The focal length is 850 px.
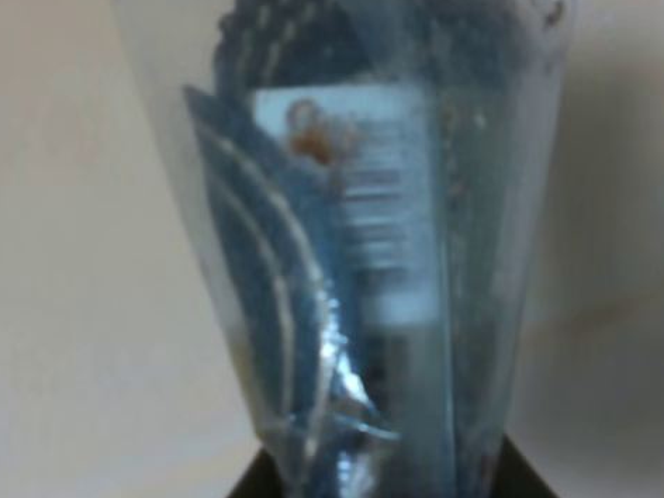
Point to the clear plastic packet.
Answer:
(346, 197)

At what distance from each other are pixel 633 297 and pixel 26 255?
0.168 metres

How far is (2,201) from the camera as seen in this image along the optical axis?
23.5 cm

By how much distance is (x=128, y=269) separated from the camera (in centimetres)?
23.7

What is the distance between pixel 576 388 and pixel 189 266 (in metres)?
0.113

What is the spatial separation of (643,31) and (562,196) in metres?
0.052

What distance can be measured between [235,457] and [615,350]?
10.9 cm

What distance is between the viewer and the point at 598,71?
0.243 meters

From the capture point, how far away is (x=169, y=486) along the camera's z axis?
9.14 inches

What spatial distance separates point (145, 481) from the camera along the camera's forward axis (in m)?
0.232

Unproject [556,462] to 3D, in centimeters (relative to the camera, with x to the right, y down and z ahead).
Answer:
(6.2, 5.9, 23.7)

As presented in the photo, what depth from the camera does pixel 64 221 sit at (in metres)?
0.237

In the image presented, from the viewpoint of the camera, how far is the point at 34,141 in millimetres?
237

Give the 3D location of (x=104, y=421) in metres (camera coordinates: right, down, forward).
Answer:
(-0.061, 0.047, 0.234)

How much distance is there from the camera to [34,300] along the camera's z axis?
236 millimetres
